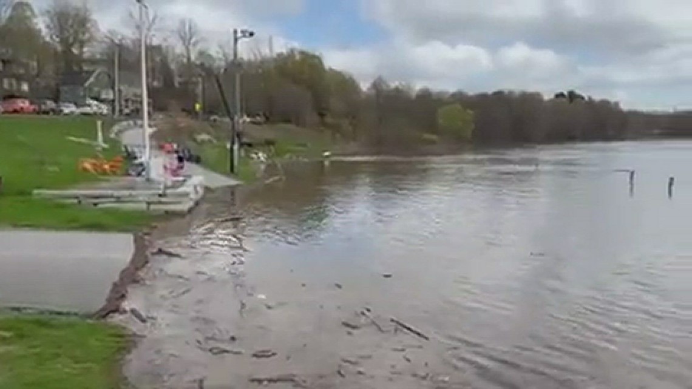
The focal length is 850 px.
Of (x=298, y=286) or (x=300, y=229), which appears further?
(x=300, y=229)

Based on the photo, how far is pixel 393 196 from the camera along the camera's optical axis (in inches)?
1315

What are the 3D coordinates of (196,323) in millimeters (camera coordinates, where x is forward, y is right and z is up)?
(10570, -1868, -1607)

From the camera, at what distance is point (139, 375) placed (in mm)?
8117

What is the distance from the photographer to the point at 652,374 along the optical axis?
29.7 ft

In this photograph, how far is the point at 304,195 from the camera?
3253cm

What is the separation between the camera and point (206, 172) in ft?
127

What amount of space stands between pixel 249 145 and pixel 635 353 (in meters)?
57.7

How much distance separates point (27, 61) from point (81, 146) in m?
37.3

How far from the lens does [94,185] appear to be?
25.5 meters

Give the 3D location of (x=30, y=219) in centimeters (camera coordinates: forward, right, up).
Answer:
(1800, -672, -53)

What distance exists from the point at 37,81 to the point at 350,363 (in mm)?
76562

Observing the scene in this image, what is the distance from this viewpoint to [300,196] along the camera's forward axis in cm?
3216

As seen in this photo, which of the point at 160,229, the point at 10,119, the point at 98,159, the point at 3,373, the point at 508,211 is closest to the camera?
the point at 3,373

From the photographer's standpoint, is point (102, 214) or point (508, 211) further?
point (508, 211)

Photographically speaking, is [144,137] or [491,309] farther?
[144,137]

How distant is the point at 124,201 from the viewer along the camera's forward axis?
22.2 metres

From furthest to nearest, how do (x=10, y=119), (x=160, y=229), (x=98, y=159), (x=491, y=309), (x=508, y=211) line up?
(x=10, y=119)
(x=98, y=159)
(x=508, y=211)
(x=160, y=229)
(x=491, y=309)

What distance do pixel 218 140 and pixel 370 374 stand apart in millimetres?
59221

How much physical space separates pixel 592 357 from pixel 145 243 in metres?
10.2

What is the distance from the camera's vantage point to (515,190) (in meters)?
37.6

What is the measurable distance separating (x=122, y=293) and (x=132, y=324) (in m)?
1.70

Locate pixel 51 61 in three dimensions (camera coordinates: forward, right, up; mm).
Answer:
(79562, -27696, 12493)
